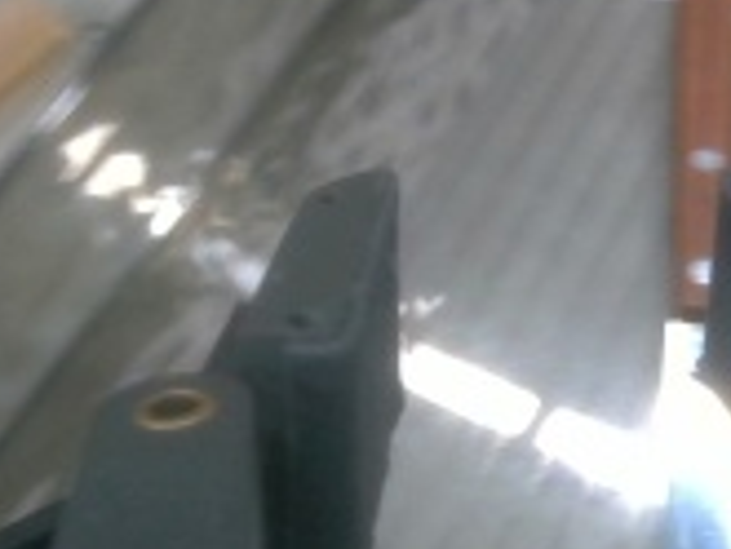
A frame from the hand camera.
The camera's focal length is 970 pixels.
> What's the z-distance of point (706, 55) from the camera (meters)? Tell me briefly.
In camera coordinates, point (706, 55) has a depth of 0.226 meters.
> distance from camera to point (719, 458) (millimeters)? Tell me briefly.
The z-distance from the camera to point (719, 458) is 199 millimeters.
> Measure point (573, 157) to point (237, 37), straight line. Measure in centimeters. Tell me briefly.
In the real scene, point (573, 157) and point (237, 37) are separated by 8.6 centimeters, point to point.
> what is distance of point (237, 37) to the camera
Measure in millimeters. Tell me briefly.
From the viewpoint of this photo, point (237, 37) is 207 millimeters away.
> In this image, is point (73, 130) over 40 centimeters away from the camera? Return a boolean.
false
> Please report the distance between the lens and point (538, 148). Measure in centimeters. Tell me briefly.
The distance between the lens and point (538, 148) is 23.6 centimeters.
